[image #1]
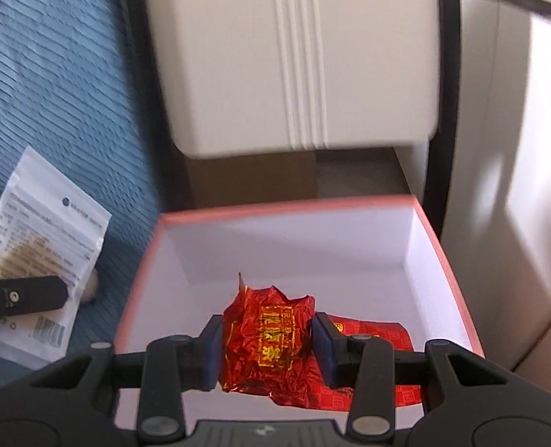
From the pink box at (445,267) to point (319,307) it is 7 in.
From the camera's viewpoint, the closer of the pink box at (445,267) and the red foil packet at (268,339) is the red foil packet.
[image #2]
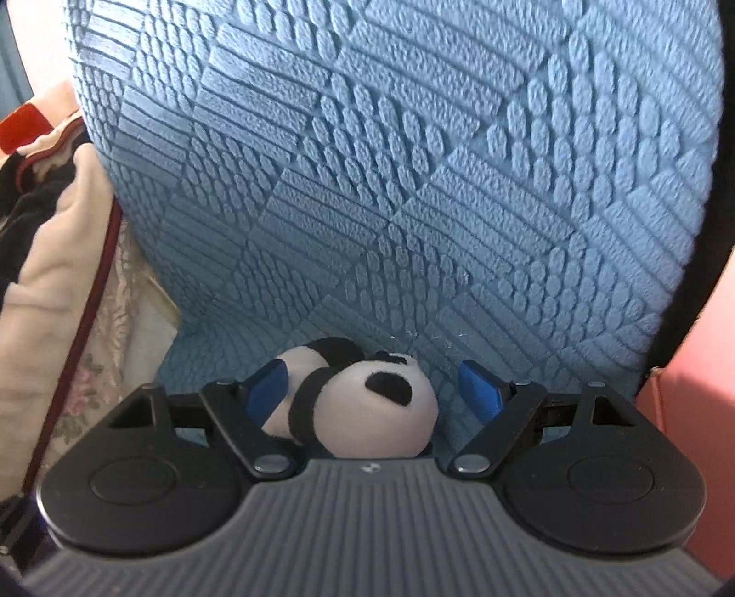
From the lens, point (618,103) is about 3 in away.
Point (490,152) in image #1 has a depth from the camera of 19 in.
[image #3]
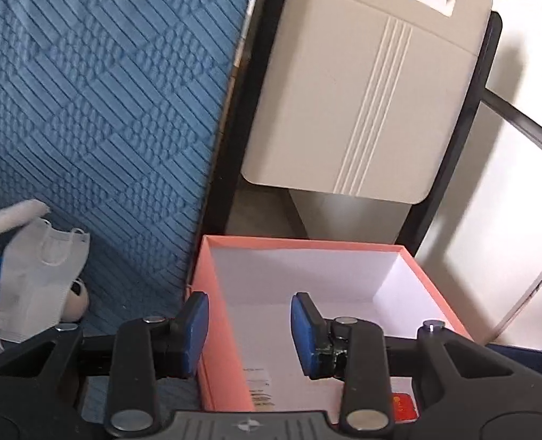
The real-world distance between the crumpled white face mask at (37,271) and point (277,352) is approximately 12 in.
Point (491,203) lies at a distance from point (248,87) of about 18 in.
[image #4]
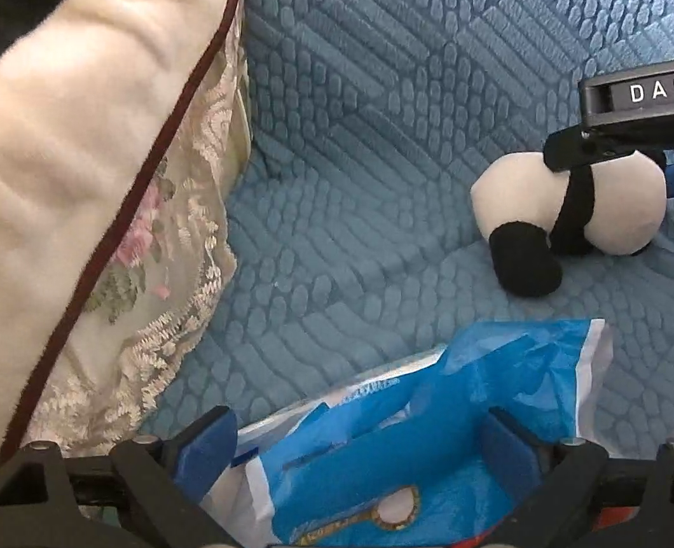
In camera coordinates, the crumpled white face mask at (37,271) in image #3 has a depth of 16 in.
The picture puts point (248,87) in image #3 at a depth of 16 in.
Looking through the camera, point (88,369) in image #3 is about 3 in away.
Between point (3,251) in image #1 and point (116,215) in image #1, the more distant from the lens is point (116,215) in image #1.
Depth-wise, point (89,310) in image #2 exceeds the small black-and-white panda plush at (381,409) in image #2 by 3 in.
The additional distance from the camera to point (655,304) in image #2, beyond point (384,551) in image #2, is 3 in.
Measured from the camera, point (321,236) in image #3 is 49 in away.
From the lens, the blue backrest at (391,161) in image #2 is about 5 in away.
